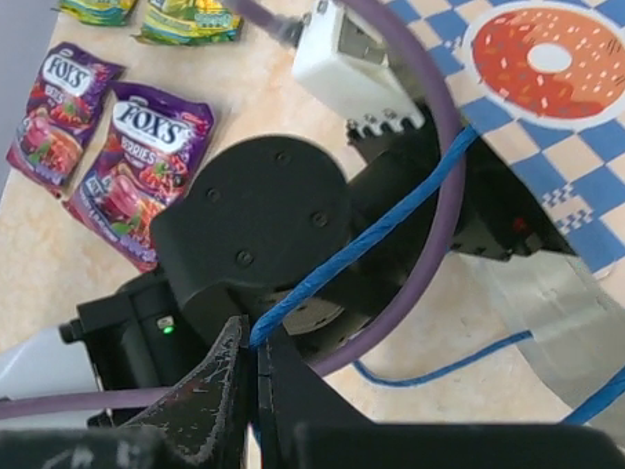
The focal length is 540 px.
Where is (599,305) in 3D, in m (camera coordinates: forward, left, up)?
(0.318, -0.163, -0.041)

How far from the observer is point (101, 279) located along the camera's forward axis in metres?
0.533

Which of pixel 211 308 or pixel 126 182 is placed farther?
pixel 126 182

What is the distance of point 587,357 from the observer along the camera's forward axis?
32.3cm

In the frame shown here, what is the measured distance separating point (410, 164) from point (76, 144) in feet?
1.541

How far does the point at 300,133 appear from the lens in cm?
44.8

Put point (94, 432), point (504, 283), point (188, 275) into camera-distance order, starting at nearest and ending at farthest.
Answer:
point (94, 432) < point (188, 275) < point (504, 283)

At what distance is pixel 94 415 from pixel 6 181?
587 mm

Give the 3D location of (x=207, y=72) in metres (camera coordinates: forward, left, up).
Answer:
(0.512, 0.100, 0.153)

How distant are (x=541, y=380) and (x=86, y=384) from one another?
259mm

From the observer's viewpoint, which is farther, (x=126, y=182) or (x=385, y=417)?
(x=126, y=182)

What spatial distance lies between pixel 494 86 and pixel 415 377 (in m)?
0.241

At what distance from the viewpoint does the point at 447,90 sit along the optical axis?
170mm

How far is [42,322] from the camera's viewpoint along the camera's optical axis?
1.866ft

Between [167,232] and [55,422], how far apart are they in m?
0.101

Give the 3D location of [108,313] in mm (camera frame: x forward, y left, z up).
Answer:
(233, 91, -35)

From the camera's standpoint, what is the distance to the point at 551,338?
332mm

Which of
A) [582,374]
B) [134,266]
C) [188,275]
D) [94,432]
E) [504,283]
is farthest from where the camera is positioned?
[134,266]

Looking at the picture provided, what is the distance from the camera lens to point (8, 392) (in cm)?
20.8

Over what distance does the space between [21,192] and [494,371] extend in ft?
1.852

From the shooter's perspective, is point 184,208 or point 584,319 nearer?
point 184,208

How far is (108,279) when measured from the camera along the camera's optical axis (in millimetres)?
529

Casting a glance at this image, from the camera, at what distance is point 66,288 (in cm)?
55.8
